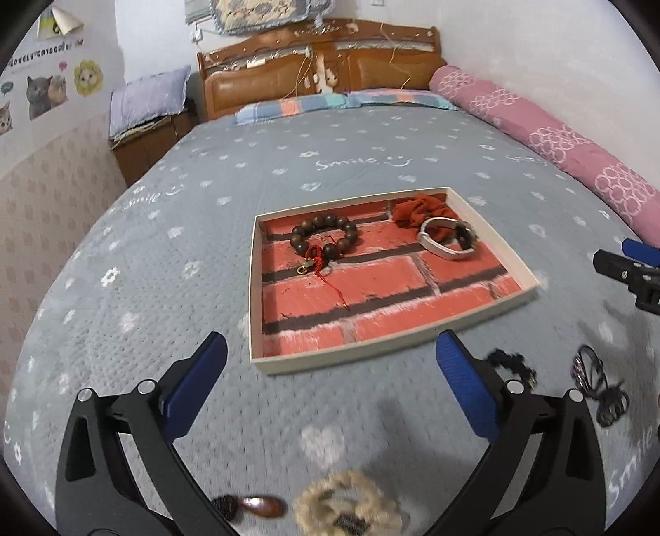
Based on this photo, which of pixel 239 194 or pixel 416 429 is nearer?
pixel 416 429

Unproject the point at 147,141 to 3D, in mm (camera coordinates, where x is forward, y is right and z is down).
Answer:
(1246, -1230, -817)

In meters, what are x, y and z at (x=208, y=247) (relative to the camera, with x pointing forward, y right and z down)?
(0.384, -0.198, -0.026)

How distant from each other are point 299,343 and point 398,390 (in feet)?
0.358

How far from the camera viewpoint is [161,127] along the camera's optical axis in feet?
3.981

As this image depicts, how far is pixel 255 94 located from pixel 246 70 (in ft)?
0.721

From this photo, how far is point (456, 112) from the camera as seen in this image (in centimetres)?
112.6

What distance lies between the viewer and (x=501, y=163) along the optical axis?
0.571 m

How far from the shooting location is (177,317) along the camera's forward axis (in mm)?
281

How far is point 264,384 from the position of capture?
221mm

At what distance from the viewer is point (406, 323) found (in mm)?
257

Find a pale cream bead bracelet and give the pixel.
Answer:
(347, 501)

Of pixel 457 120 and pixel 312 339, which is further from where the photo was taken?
pixel 457 120

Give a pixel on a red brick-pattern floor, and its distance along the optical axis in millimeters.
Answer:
[453,299], 270 millimeters

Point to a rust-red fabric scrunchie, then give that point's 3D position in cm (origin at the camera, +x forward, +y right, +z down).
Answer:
[415,210], at (33.9, 11.9, -7.3)

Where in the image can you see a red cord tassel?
(318,262)

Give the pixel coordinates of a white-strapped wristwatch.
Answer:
(448,241)

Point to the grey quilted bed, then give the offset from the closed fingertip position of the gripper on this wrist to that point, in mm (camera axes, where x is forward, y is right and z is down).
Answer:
[371,412], offset (63, 37, 96)

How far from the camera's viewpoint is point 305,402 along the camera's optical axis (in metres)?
0.207

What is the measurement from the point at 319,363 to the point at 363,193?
335 mm

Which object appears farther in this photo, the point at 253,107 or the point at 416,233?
the point at 253,107

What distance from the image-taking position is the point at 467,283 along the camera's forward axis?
286mm

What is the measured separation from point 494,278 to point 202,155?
97.7 cm
